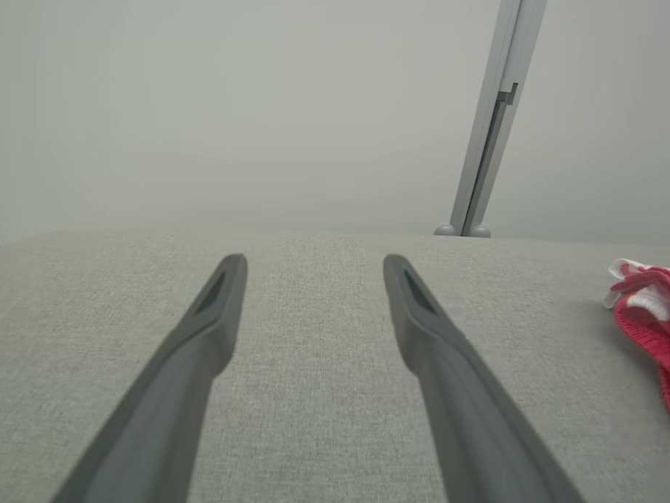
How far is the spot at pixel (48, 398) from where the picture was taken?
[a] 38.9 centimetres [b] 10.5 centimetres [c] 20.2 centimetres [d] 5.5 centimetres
[c] 20.2 centimetres
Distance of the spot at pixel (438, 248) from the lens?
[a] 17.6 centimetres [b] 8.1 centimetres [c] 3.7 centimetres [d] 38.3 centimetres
[d] 38.3 centimetres
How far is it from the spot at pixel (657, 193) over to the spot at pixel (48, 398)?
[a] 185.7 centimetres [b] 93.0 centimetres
[b] 93.0 centimetres
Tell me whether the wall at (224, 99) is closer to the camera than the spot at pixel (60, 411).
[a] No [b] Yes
[a] No
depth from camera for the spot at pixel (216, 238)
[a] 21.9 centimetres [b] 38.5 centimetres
[b] 38.5 centimetres
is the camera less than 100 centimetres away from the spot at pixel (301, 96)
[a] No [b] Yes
[b] Yes
